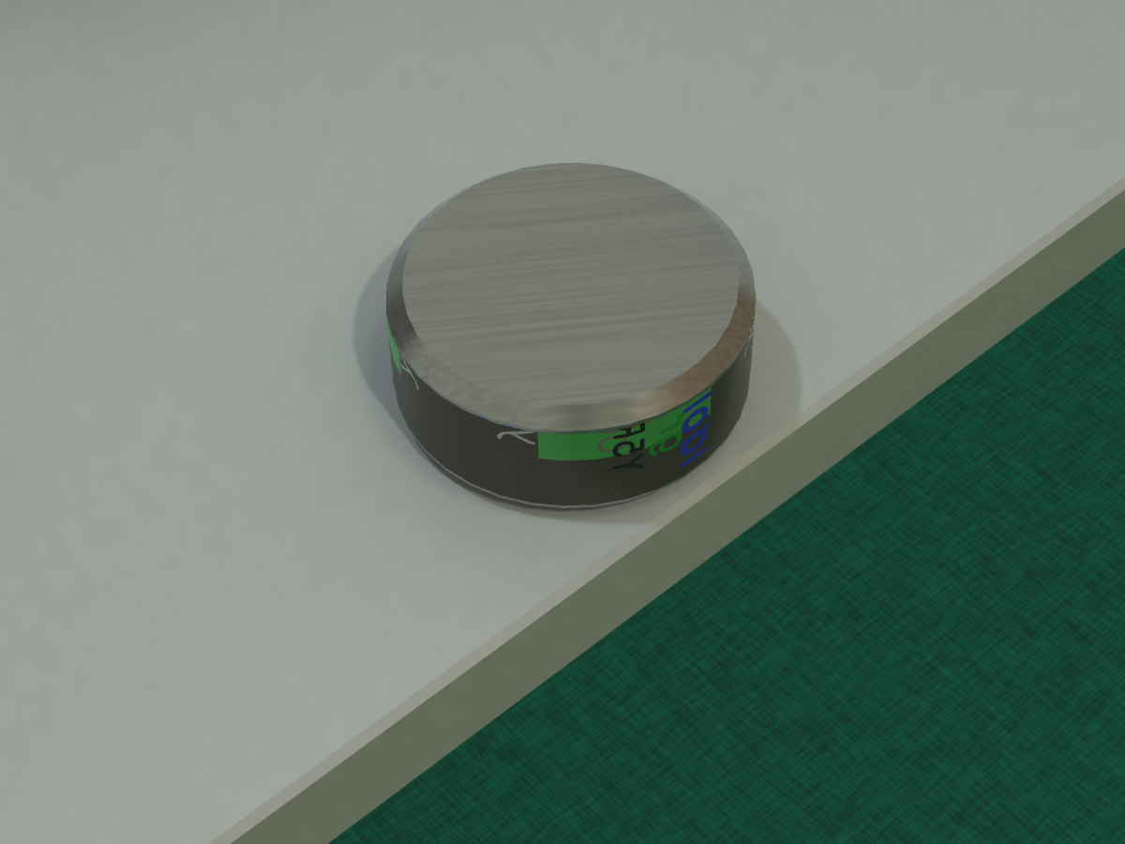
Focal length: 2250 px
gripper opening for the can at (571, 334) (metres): 0.082
